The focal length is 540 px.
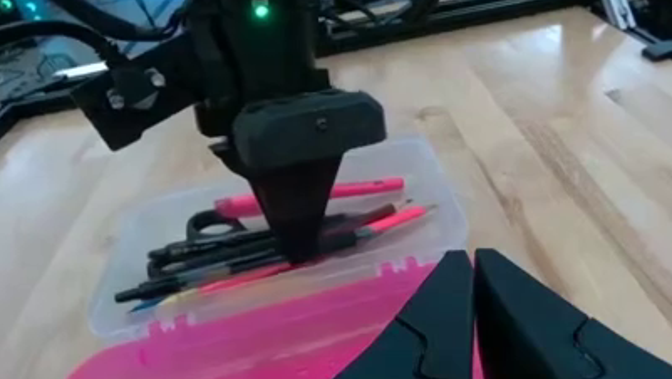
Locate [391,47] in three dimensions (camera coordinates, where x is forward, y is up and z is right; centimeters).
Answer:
(67.2, 17.7, 7.0)

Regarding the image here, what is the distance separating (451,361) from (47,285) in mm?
413

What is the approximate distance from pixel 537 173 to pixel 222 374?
25.1cm

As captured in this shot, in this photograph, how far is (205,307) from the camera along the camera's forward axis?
12.01 inches

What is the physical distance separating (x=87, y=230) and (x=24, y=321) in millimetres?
94

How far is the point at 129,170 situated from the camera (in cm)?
53.7

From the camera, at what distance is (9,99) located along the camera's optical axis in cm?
72.0

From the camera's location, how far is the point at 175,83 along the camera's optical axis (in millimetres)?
257

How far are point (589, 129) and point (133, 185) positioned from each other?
399 mm

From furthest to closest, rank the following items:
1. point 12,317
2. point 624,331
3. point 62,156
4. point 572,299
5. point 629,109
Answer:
point 62,156 > point 629,109 > point 12,317 > point 572,299 > point 624,331

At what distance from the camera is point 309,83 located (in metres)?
0.27

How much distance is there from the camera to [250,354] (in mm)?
303

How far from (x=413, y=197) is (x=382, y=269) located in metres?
0.10

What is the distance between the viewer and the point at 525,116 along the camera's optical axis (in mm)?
461

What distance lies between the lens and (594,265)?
301mm

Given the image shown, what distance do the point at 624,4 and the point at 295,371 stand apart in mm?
550

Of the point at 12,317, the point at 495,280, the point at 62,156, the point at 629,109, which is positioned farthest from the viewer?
the point at 62,156

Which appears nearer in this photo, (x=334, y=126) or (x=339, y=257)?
(x=334, y=126)

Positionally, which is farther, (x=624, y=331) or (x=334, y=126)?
(x=624, y=331)

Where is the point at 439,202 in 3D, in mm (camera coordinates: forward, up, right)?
(376, -9, 74)

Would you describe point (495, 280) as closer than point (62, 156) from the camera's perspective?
Yes

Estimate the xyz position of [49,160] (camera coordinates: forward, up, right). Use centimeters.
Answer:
(59.8, 3.1, -28.8)

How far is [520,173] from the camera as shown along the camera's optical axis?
1.291 feet
